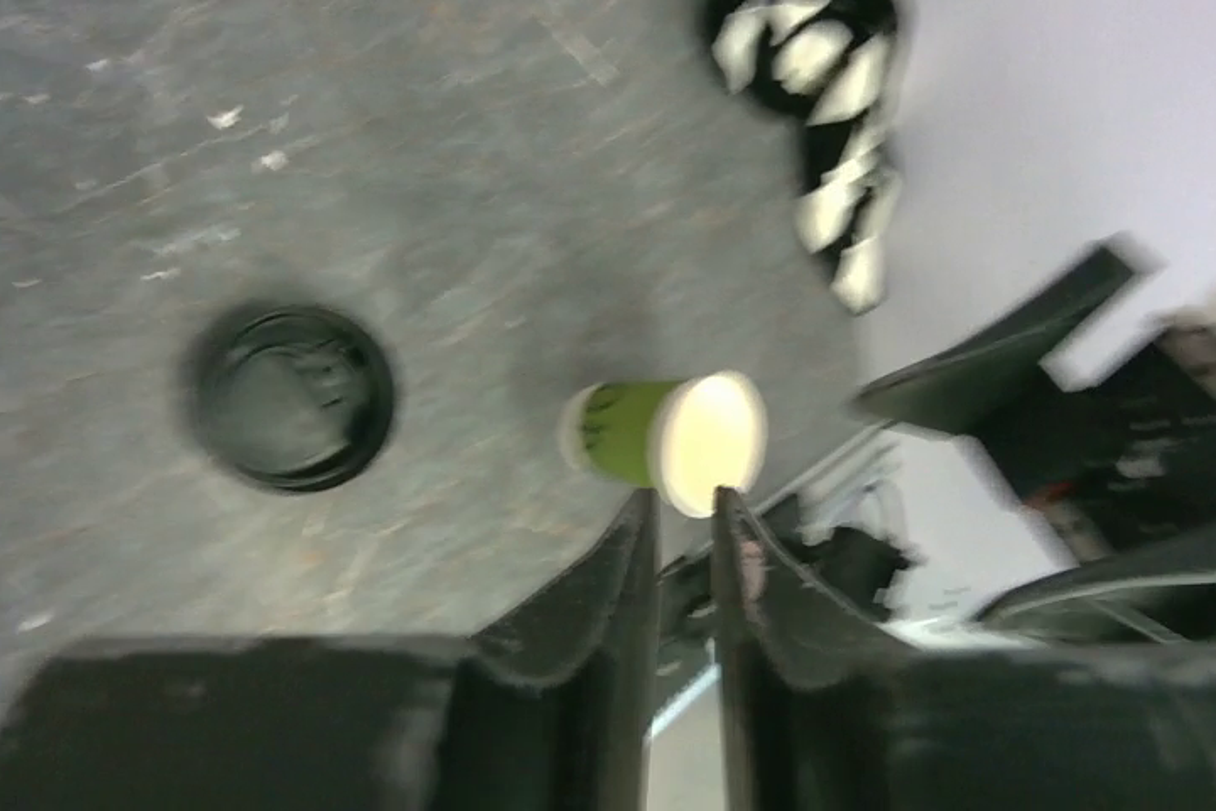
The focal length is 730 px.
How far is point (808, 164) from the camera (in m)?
0.690
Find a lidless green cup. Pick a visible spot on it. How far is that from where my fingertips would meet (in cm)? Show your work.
Where the fingertips would meet: pixel (683, 499), depth ~ 14.9 cm
Lidless green cup: pixel (667, 435), depth ~ 42.7 cm
Ahead = object depth - fingertip depth = 42.7 - 14.9 = 27.8 cm
Right of the fingertips ~ -1.3 cm
Down from the fingertips ~ -0.3 cm
Distance = sqrt(ahead**2 + right**2 + down**2) = sqrt(27.8**2 + (-1.3)**2 + (-0.3)**2) = 27.8 cm
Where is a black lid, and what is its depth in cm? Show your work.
Location: (294, 389)
Edges: (292, 306), (292, 490)
Size in pixels = 490 - 306 = 184 px
True size ~ 9.2 cm
Depth = focal length * true size / size in pixels = 730 * 9.2 / 184 = 36.5 cm
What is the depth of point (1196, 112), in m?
0.626
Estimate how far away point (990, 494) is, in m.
0.849
